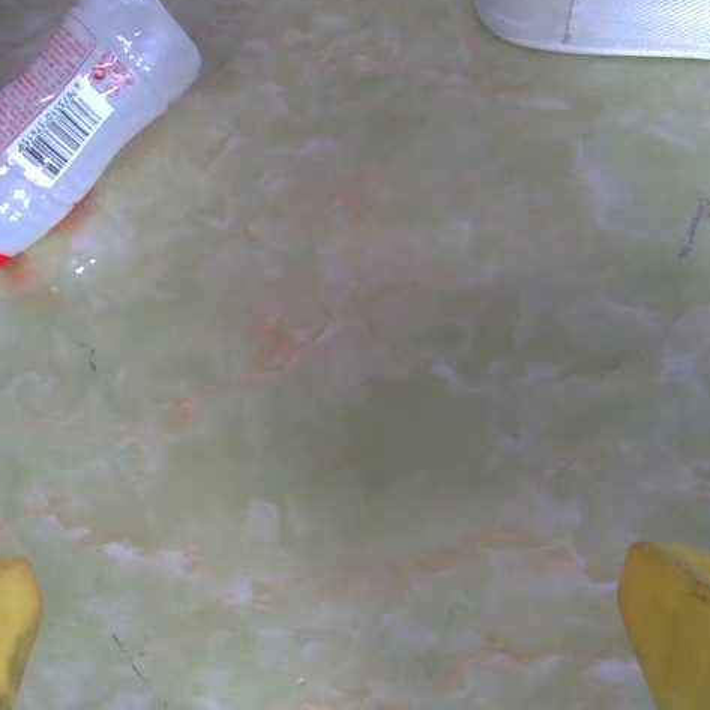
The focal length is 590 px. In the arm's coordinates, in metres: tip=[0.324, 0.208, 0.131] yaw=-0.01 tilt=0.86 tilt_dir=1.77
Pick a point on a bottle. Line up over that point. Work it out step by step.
Bottle: at (39, 143)
Going straight down, the gripper lands at: (410, 587)
Offset right in the picture ≈ -0.138 m
Offset up in the picture ≈ 0.178 m
Picture right, in the arm's axes = (cos(yaw), sin(yaw)) = (cos(-0.01), sin(-0.01)) = (1.000, -0.010)
Picture up, in the arm's axes = (-sin(yaw), cos(yaw)) = (0.010, 1.000)
Move = offset right × picture right + offset up × picture up = -0.138 × (1.000, -0.010) + 0.178 × (0.010, 1.000) = (-0.136, 0.179) m
Target = tip + move = (0.324, 0.208) + (-0.136, 0.179) = (0.188, 0.387) m
Distance to move = √((-0.136)² + 0.179²) = 0.225 m
Already lined up (within 0.02 m)? 0.225 ≥ 0.02, so no
